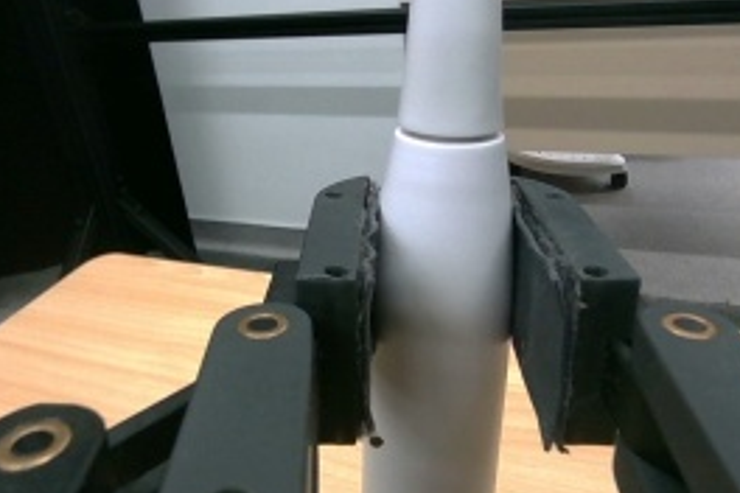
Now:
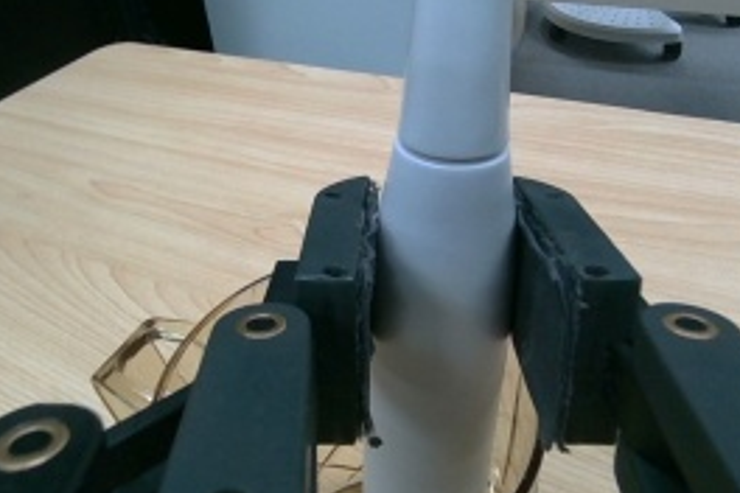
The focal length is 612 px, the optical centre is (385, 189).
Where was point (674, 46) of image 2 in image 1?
[620, 175]
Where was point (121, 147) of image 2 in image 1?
[115, 376]
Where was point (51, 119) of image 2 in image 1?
[47, 346]
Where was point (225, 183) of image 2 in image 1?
hidden
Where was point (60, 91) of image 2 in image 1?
[53, 312]
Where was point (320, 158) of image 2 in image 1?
hidden
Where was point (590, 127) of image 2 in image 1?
hidden
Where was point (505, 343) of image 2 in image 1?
on the gripper
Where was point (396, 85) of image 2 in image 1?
hidden
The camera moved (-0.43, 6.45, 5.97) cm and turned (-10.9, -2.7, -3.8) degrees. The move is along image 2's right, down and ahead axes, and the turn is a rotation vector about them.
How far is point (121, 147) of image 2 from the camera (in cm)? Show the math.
Same point in image 1: (115, 376)
Lens distortion: small
Without the rotation = (115, 376) rotated by (10.9, 2.7, 3.8) degrees = (150, 236)
Shift in y = 236 - 147 = 89 px
Pixels from centre = 236 - 189 = 47 px
Depth = (focal length × move down - pixels from centre × move ahead) / shift = (612 × 6.45 - 47 × 5.97) / 89 = (3947.4 - 280.59) / 89 = 3666.81 / 89 = 41.2 cm
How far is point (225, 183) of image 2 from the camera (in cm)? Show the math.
Same point in image 1: hidden, so can't triangulate
Estimated depth ≈ 35.9 cm
